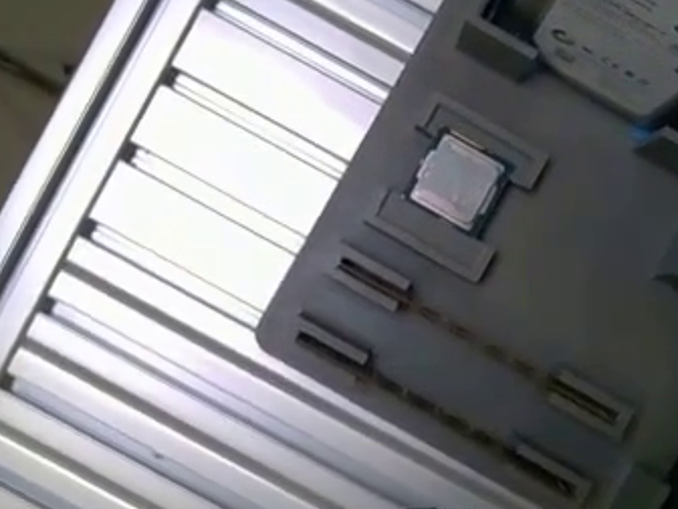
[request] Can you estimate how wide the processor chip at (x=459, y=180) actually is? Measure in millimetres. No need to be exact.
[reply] 36mm.
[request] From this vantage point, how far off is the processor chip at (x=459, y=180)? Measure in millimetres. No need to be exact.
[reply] 344mm.
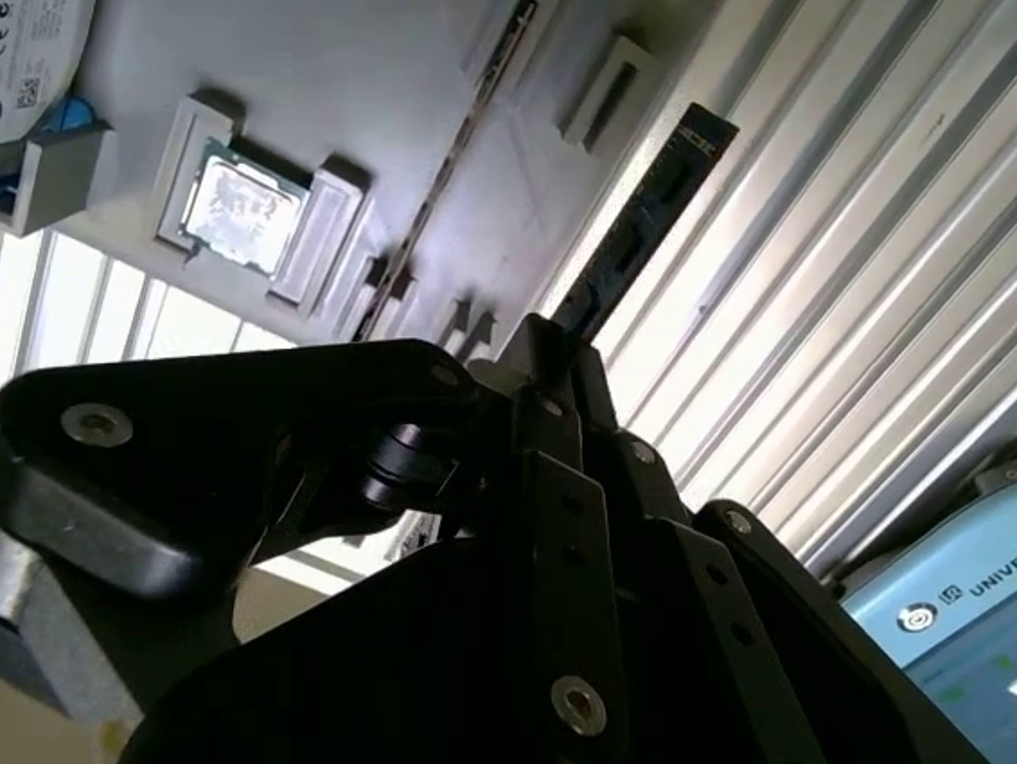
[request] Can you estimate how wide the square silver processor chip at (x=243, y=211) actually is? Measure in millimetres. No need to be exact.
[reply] 36mm.
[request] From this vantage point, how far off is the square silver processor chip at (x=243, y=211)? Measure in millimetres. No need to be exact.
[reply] 248mm.
